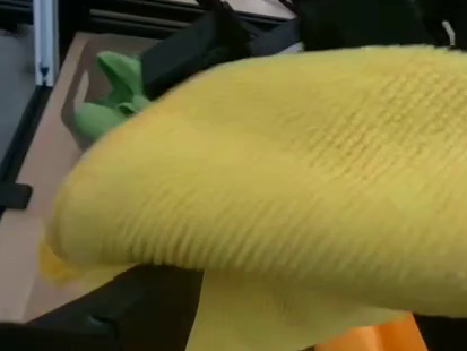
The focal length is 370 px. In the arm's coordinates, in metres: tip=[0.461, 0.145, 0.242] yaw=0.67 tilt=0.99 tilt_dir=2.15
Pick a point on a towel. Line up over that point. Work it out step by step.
Towel: pixel (338, 174)
Going straight down, the gripper lands at: (308, 249)
Gap right in the image: about -0.004 m
Gap up in the image: about -0.007 m, ignoring height (the point only appears above the landing spot because of the viewpoint)
Image right, in the arm's axes = (cos(yaw), sin(yaw)) = (cos(0.67), sin(0.67)) = (0.784, 0.621)
Image up, in the arm's axes = (-sin(yaw), cos(yaw)) = (-0.621, 0.784)
Move = gap right * image right + gap up * image up = -0.004 * (0.784, 0.621) + (-0.007) * (-0.621, 0.784) = (0.001, -0.008) m
New position = tip + move = (0.461, 0.145) + (0.001, -0.008) = (0.462, 0.137) m
Distance to move = sqrt(0.001^2 + (-0.008)^2) = 0.008 m
Already lined up (within 0.02 m)? 0.008 < 0.02, so yes
